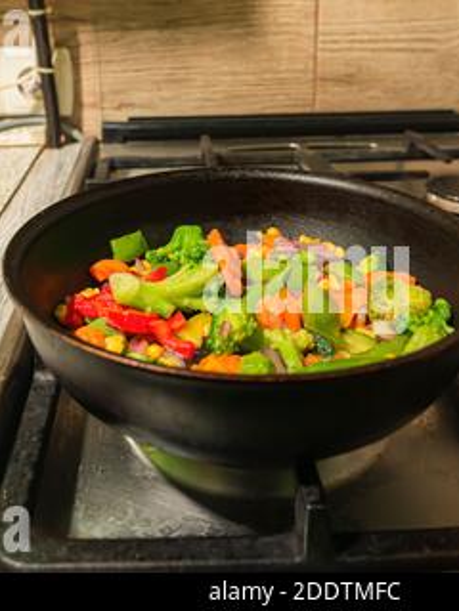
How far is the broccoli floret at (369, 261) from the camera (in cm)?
68.4
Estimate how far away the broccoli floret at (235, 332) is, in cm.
56.7
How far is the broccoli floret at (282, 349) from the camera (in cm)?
57.3
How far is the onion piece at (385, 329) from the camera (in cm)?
61.8
